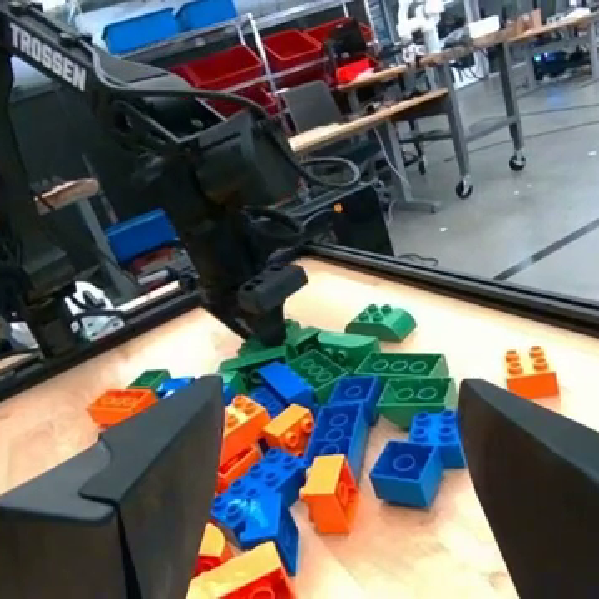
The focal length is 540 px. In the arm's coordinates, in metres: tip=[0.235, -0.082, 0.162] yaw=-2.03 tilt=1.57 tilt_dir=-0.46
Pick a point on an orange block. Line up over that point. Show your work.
Orange block: pixel (330, 491)
Spot straight below the gripper: below the picture
Error right in the picture: about -0.044 m
Error up in the picture: about 0.147 m
Picture right, in the arm's axes = (cos(yaw), sin(yaw)) = (cos(-2.03), sin(-2.03)) = (-0.443, -0.896)
Picture up, in the arm's axes = (-sin(yaw), cos(yaw)) = (0.896, -0.443)
Move = error right * picture right + error up * picture up = -0.044 * (-0.443, -0.896) + 0.147 * (0.896, -0.443) = (0.151, -0.026) m
Target = tip + move = (0.235, -0.082) + (0.151, -0.026) = (0.386, -0.108) m
Length of the move = sqrt(0.151^2 + (-0.026)^2) = 0.153 m
Lined up already (within 0.02 m)? 0.153 >= 0.02, so no
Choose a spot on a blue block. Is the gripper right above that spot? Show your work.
Blue block: pixel (406, 471)
Spot straight below the gripper: below the picture
Error right in the picture: about -0.001 m
Error up in the picture: about 0.161 m
Picture right, in the arm's axes = (cos(yaw), sin(yaw)) = (cos(-2.03), sin(-2.03)) = (-0.443, -0.896)
Picture up, in the arm's axes = (-sin(yaw), cos(yaw)) = (0.896, -0.443)
Move = error right * picture right + error up * picture up = -0.001 * (-0.443, -0.896) + 0.161 * (0.896, -0.443) = (0.145, -0.070) m
Target = tip + move = (0.235, -0.082) + (0.145, -0.070) = (0.380, -0.152) m
Length of the move = sqrt(0.145^2 + (-0.070)^2) = 0.161 m
Lined up (within 0.02 m)? 0.161 >= 0.02, so no
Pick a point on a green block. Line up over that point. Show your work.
Green block: pixel (385, 321)
Spot straight below the gripper: below the picture
Error right in the picture: about 0.018 m
Error up in the picture: about 0.365 m
Picture right, in the arm's axes = (cos(yaw), sin(yaw)) = (cos(-2.03), sin(-2.03)) = (-0.443, -0.896)
Picture up, in the arm's axes = (-sin(yaw), cos(yaw)) = (0.896, -0.443)
Move = error right * picture right + error up * picture up = 0.018 * (-0.443, -0.896) + 0.365 * (0.896, -0.443) = (0.319, -0.178) m
Target = tip + move = (0.235, -0.082) + (0.319, -0.178) = (0.554, -0.260) m
Length of the move = sqrt(0.319^2 + (-0.178)^2) = 0.365 m
Lined up already (within 0.02 m)? 0.365 >= 0.02, so no
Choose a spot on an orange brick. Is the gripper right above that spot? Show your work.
Orange brick: pixel (288, 430)
Spot straight below the gripper: below the picture
Error right in the picture: about -0.069 m
Error up in the picture: about 0.219 m
Picture right, in the arm's axes = (cos(yaw), sin(yaw)) = (cos(-2.03), sin(-2.03)) = (-0.443, -0.896)
Picture up, in the arm's axes = (-sin(yaw), cos(yaw)) = (0.896, -0.443)
Move = error right * picture right + error up * picture up = -0.069 * (-0.443, -0.896) + 0.219 * (0.896, -0.443) = (0.227, -0.035) m
Target = tip + move = (0.235, -0.082) + (0.227, -0.035) = (0.462, -0.117) m
Length of the move = sqrt(0.227^2 + (-0.035)^2) = 0.230 m
Lined up (within 0.02 m)? 0.230 >= 0.02, so no
